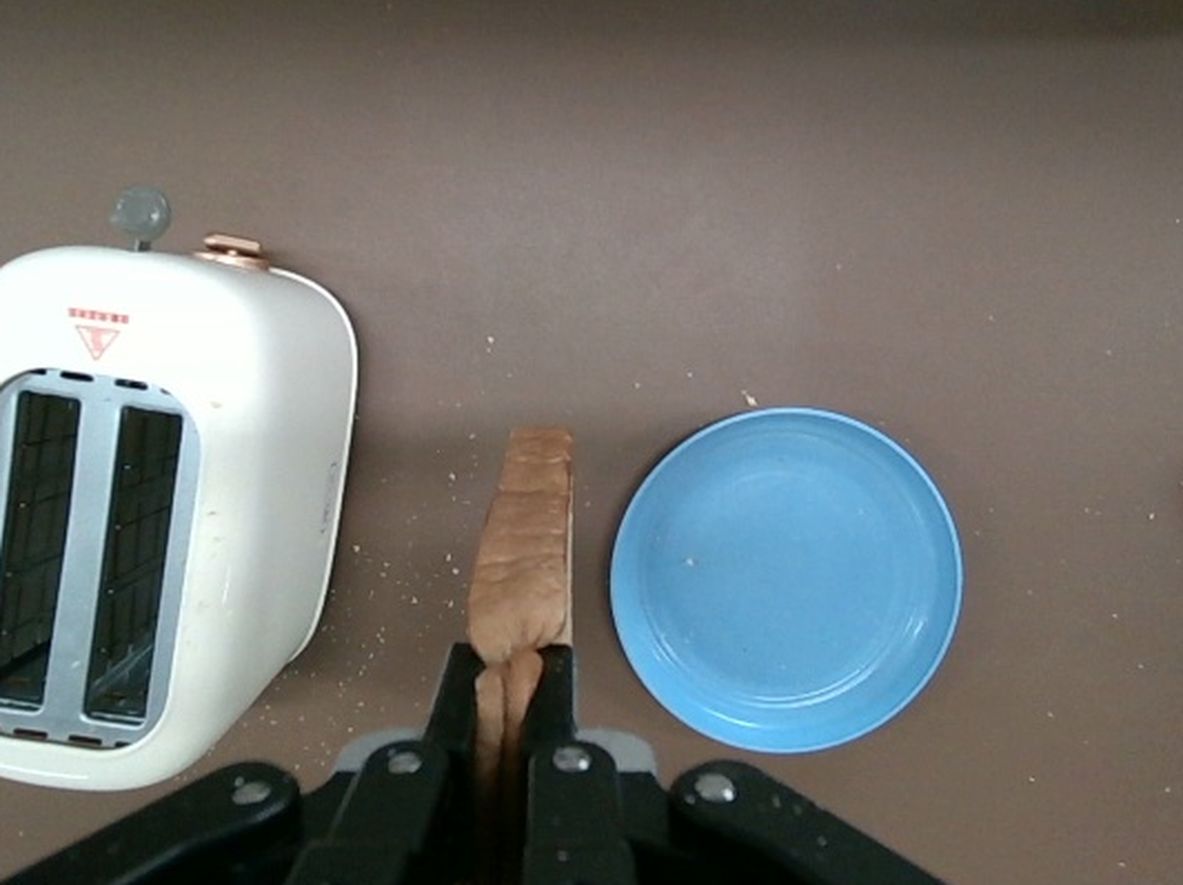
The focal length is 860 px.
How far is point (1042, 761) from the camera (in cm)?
51.7
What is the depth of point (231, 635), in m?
0.351
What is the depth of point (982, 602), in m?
0.512
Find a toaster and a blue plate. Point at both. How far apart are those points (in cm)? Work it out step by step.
Toaster: pixel (134, 491), depth: about 36.2 cm
Blue plate: pixel (789, 575), depth: about 50.3 cm
Gap across the image: about 32.1 cm
Depth gap = 50.3 - 36.2 = 14.1 cm
Distance = sqrt(gap across the image^2 + depth gap^2) = sqrt(32.1^2 + 14.1^2) = 35.1 cm
